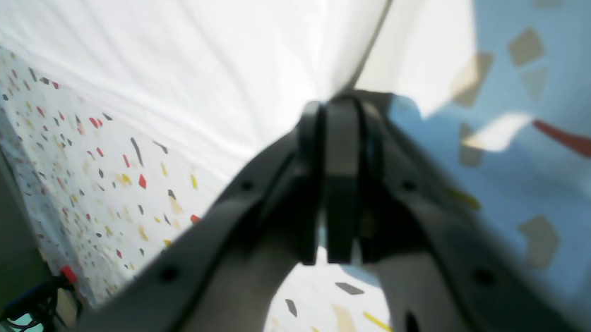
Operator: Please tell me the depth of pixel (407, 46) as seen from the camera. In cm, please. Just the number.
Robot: 9.4
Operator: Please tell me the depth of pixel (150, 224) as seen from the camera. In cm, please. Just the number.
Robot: 30.4
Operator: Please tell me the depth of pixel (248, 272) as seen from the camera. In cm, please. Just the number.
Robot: 8.2
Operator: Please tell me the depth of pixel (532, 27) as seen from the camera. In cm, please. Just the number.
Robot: 7.2
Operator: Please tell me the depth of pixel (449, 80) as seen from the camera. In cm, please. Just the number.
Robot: 9.0
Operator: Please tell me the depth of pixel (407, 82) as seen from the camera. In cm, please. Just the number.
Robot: 9.8
